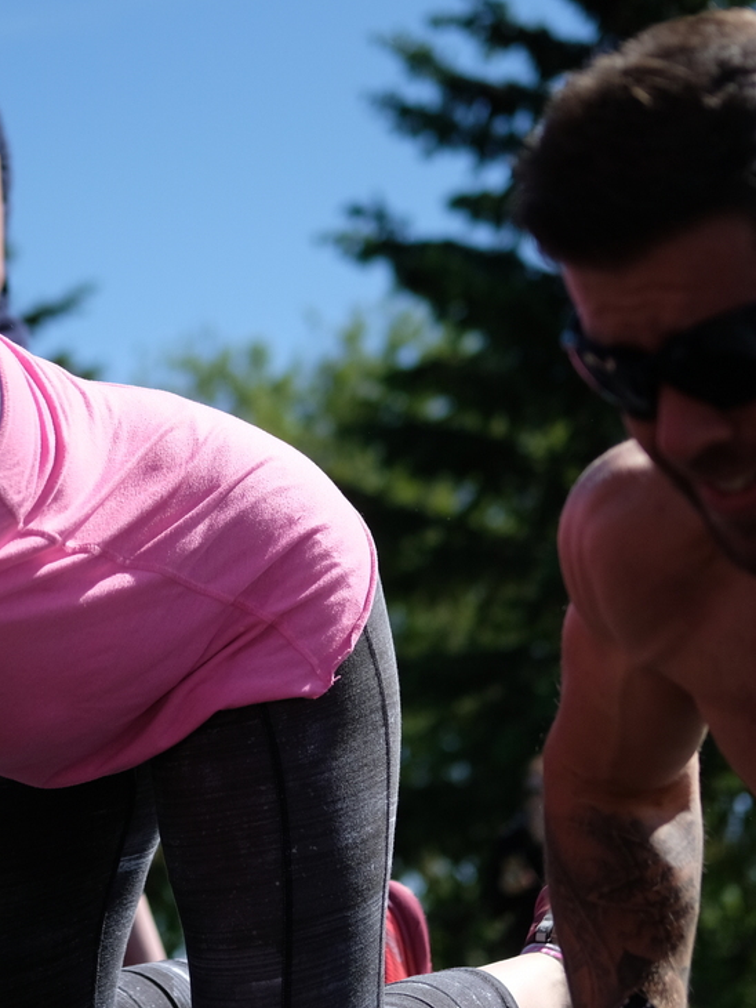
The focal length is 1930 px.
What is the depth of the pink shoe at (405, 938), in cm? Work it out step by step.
Edge pixels: (395, 880), (395, 983)
True span parallel to the image plane: about 20.9 cm
Span in pixels = 983 - 880 = 103 px
Distance = focal length * true span / span in pixels = 1930 * 20.9 / 103 = 391.6 cm
